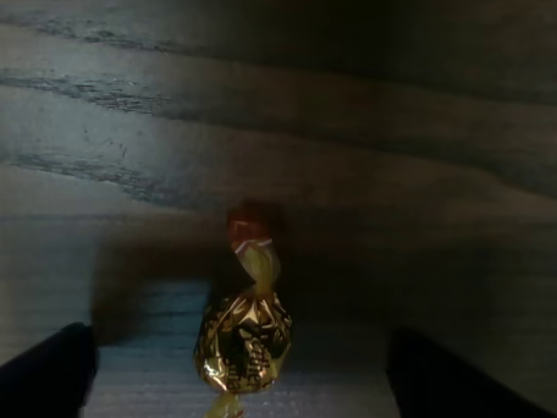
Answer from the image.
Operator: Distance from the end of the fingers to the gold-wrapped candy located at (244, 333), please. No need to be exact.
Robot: 1 centimetre
